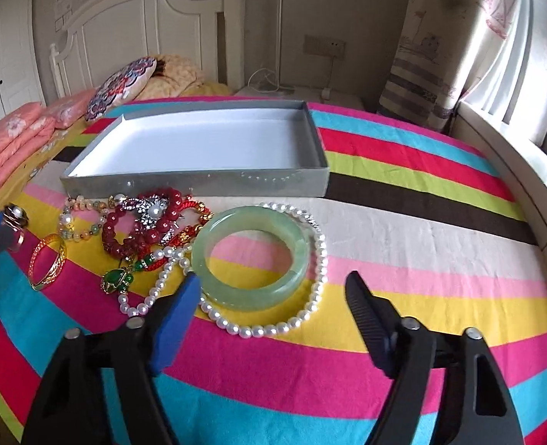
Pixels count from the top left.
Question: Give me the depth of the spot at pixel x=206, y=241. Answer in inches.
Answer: roughly 6.2 in

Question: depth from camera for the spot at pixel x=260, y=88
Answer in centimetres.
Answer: roughly 87.5 cm

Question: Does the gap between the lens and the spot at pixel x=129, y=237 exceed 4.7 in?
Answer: yep

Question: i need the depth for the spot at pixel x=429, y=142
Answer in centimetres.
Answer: roughly 31.9 cm

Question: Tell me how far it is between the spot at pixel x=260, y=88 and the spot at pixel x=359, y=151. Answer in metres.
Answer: roughly 0.780 m

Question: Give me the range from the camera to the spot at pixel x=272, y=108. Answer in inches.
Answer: roughly 12.2 in

